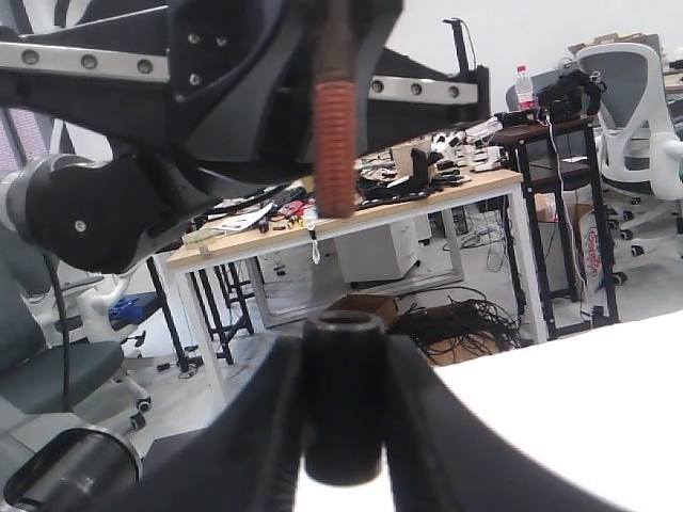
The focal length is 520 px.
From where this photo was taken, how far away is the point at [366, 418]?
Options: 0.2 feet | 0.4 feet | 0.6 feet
0.4 feet
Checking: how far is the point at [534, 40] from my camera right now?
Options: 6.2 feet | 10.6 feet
10.6 feet
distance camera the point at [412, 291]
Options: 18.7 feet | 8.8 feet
8.8 feet
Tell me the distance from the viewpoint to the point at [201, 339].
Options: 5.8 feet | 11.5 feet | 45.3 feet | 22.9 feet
5.8 feet
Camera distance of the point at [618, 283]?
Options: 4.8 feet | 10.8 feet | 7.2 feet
7.2 feet
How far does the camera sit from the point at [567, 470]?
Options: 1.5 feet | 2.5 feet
1.5 feet
